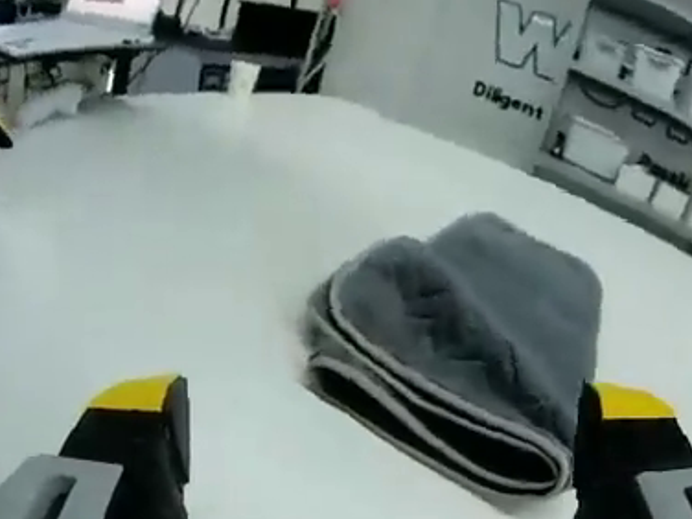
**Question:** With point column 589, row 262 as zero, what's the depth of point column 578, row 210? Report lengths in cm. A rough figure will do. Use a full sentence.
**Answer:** Depth-wise, point column 578, row 210 exceeds point column 589, row 262 by 17 centimeters.

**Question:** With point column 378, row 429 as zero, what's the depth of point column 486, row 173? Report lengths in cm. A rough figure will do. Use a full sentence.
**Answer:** Depth-wise, point column 486, row 173 exceeds point column 378, row 429 by 52 centimeters.

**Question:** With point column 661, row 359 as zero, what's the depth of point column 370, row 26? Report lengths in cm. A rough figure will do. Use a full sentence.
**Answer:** Depth-wise, point column 370, row 26 exceeds point column 661, row 359 by 216 centimeters.

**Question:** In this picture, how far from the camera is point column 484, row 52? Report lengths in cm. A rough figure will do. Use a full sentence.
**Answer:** In this image, the depth of point column 484, row 52 is roughly 210 centimeters.

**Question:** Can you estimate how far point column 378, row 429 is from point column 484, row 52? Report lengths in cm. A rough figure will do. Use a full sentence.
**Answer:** distance from point column 484, row 52 to point column 378, row 429 is roughly 251 centimeters

